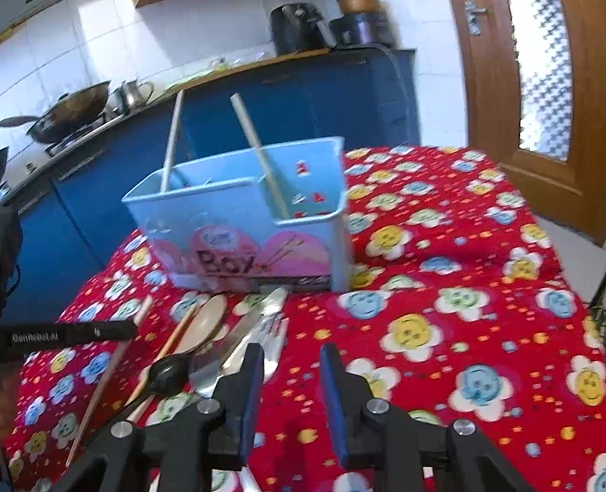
Estimate the true distance between the tabletop near (x=455, y=281) and point (x=64, y=362). In cm, please. ~40.1 cm
Depth check: is the tabletop near (x=455, y=281) in front of point (x=127, y=241) from the camera's point of view? Write 1 for yes and 0 for no. 1
Seen from the camera, which is farther off, point (x=405, y=345) or point (x=323, y=41)? Point (x=323, y=41)
Give me the depth of point (x=348, y=47). In cm, please. ~110.8 cm
Determine whether point (x=304, y=313) is positioned at a distance of less than 30 cm from the camera. Write 1 for yes and 0 for no. 1
Point (x=90, y=147) and point (x=64, y=362): which is further from the camera? Point (x=90, y=147)
How far off is point (x=323, y=41) from point (x=405, y=345)? In cm, please. ~129.4 cm
distance from point (x=90, y=147) to point (x=304, y=313)? In cm, please. ~70.9 cm
